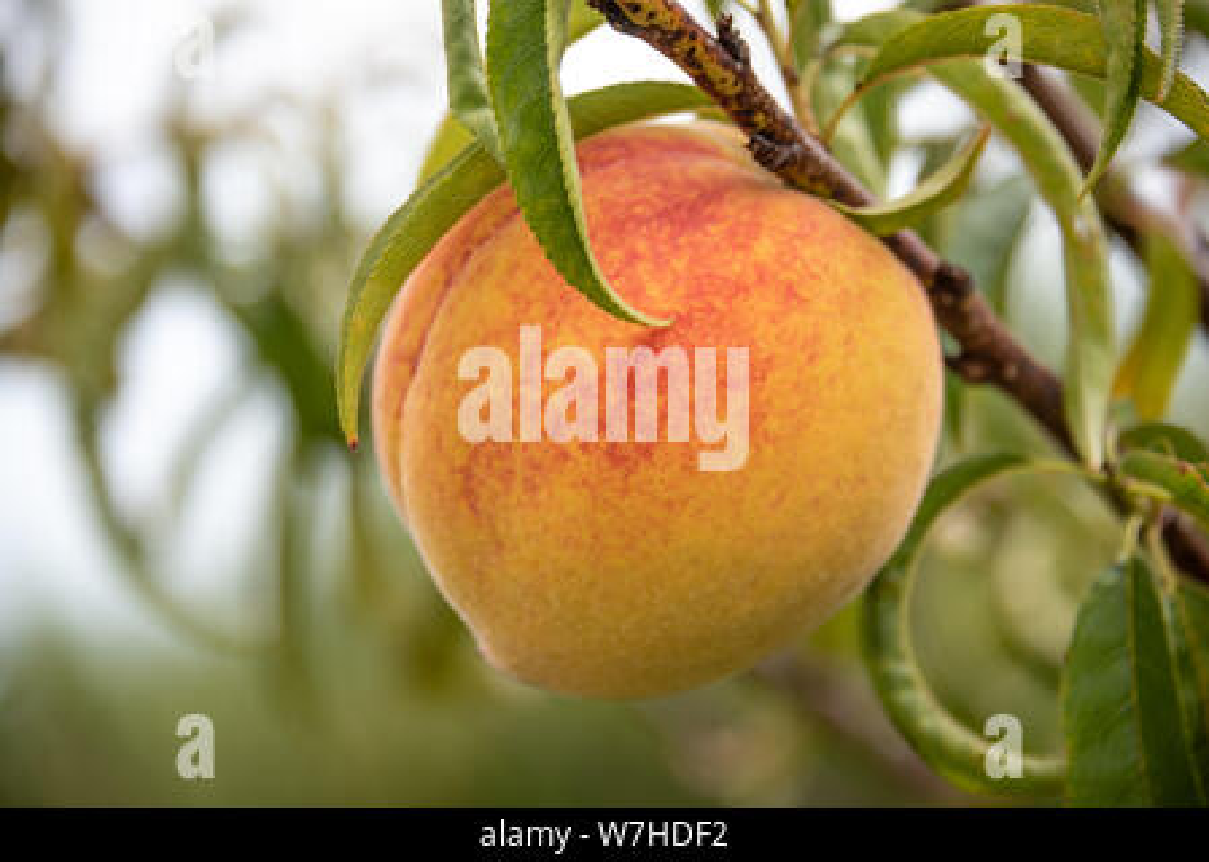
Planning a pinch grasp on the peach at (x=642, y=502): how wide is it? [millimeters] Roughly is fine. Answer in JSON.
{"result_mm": 69}
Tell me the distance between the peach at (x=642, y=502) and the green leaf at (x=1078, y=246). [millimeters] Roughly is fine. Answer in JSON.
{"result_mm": 83}
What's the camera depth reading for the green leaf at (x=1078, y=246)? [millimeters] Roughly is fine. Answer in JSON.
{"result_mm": 256}
